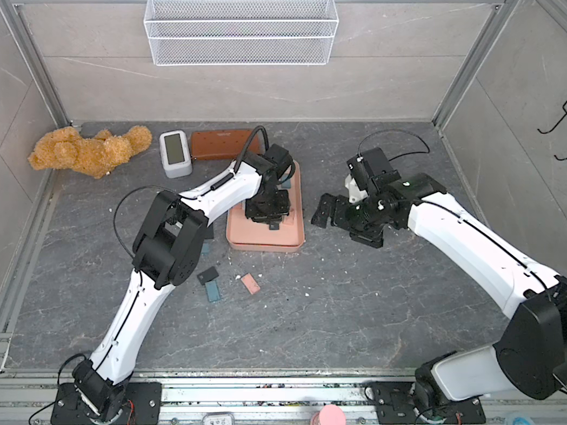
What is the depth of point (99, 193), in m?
1.073
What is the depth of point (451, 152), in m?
1.230
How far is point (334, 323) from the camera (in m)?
0.856
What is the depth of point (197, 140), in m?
1.167
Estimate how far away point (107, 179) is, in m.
1.095
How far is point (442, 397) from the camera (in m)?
0.643
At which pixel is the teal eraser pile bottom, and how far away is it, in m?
(213, 294), 0.887 m
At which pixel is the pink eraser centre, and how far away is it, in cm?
(252, 286), 89.7 cm
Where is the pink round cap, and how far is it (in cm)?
(329, 422), 65.4 cm
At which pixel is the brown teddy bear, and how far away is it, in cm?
(98, 155), 100.8 cm
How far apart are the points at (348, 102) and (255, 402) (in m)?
0.842
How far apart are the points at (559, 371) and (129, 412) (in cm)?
67.5
